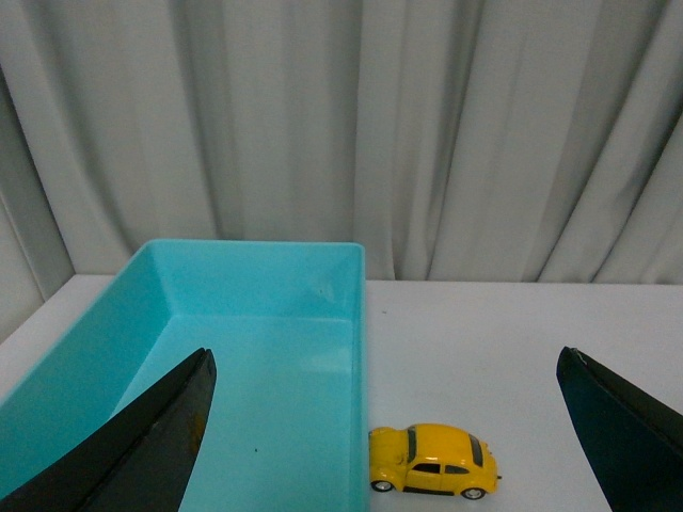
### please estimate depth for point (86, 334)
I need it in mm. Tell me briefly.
The depth of point (86, 334) is 355 mm.

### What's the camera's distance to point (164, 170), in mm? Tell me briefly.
The depth of point (164, 170) is 487 mm.

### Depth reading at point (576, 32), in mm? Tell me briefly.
Point (576, 32) has a depth from the camera of 393 mm.

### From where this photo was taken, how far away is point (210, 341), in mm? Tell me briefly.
Relative to the camera, point (210, 341) sits at a depth of 469 mm.

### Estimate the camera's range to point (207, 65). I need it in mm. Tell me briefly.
Point (207, 65) is at a depth of 443 mm.

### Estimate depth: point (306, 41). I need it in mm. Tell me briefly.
Point (306, 41) sits 413 mm from the camera.

